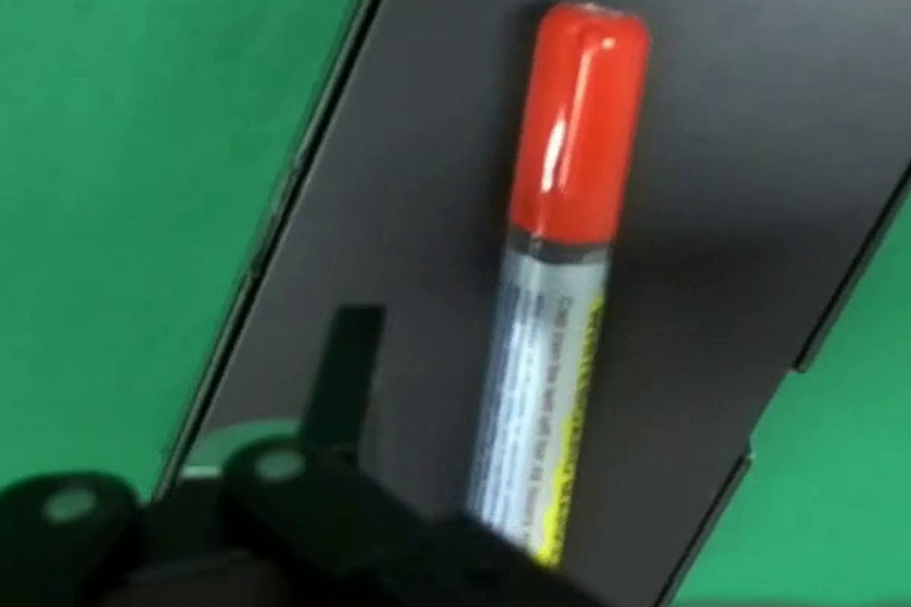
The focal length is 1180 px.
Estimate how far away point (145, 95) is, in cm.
27.2
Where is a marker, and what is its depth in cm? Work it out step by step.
Position in the image: (583, 71)
Endpoints: (502, 273), (602, 290)
Size in the image = √((602 - 502)² + (290 - 273)²) = 101 px
Real size ≈ 1.7 cm
Depth = focal length × real size / size in the image = 1180 × 1.7 / 101 = 19.9 cm
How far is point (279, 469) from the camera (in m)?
0.113
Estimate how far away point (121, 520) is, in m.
0.105
